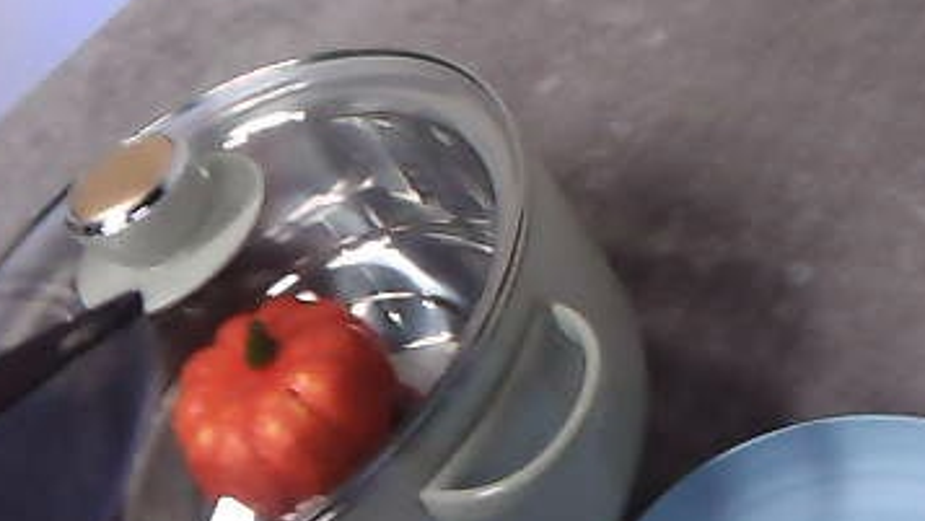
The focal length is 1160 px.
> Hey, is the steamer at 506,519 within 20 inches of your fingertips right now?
yes
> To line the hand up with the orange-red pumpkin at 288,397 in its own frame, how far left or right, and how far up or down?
left 3.8 inches / down 6.9 inches
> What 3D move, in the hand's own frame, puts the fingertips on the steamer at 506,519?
left 0.7 inches / down 6.9 inches / forward 6.7 inches
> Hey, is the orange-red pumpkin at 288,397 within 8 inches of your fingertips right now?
no
